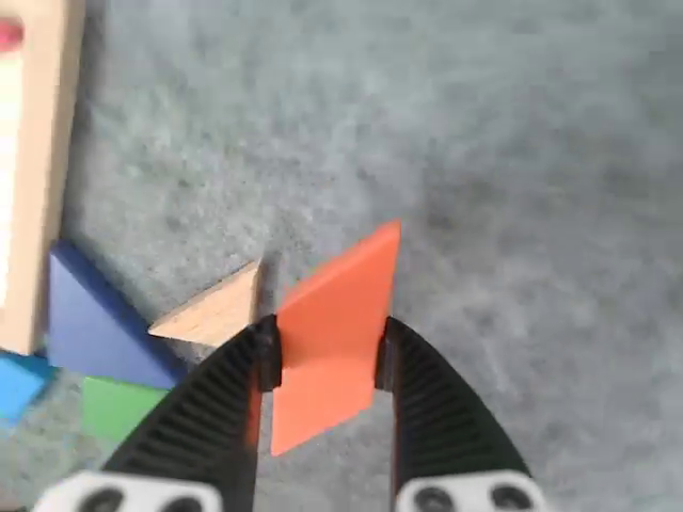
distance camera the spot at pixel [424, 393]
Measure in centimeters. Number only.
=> 10
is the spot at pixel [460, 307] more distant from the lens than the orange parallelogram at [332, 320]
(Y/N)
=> Y.
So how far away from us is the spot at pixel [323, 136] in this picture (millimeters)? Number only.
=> 130
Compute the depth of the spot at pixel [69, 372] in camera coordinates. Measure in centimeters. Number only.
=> 18
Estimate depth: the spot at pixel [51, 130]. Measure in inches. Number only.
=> 5
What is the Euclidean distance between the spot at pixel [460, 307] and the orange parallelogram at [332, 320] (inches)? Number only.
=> 2
